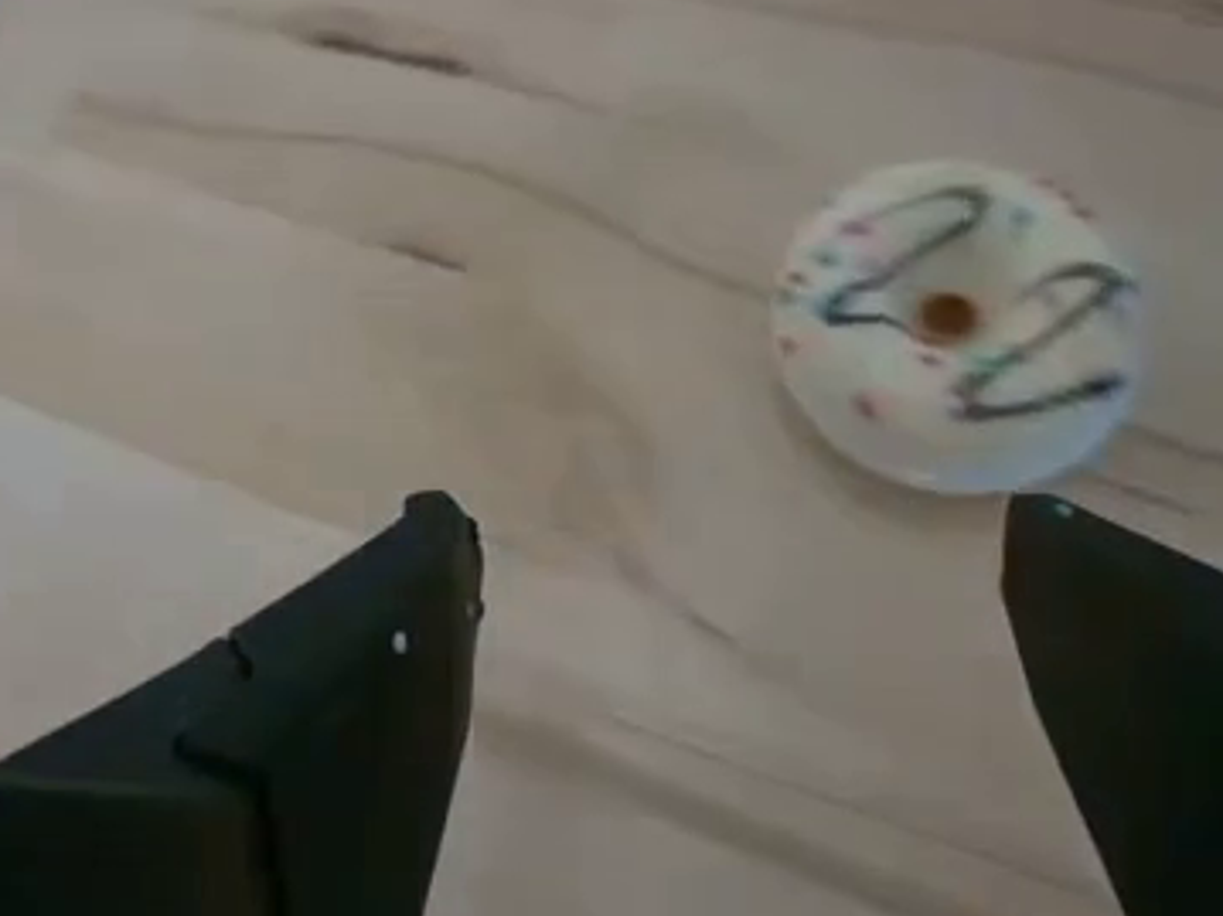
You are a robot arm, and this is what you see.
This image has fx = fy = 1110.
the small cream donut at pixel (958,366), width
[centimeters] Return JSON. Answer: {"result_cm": 4.8}
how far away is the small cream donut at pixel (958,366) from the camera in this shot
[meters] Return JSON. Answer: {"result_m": 0.141}
